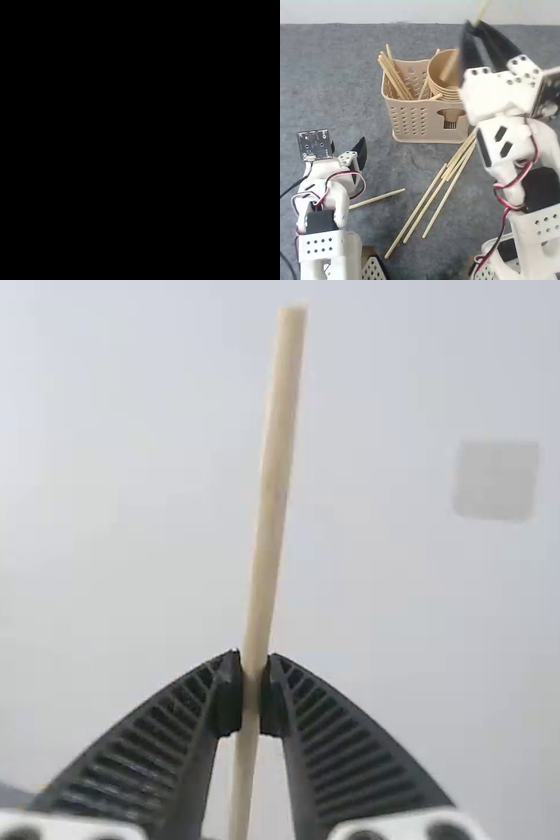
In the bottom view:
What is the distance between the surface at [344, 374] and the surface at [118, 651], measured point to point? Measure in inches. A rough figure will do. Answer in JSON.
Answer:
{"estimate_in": 14}
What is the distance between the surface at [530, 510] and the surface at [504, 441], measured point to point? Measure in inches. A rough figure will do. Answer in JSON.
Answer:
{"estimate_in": 2}
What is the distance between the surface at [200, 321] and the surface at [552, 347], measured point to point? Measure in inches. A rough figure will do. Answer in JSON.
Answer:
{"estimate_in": 11}
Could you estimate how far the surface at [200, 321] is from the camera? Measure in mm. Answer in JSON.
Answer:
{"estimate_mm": 449}
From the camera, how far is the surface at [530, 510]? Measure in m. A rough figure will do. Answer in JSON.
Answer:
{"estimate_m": 0.40}
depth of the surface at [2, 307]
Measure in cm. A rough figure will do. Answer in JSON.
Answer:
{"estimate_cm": 50}
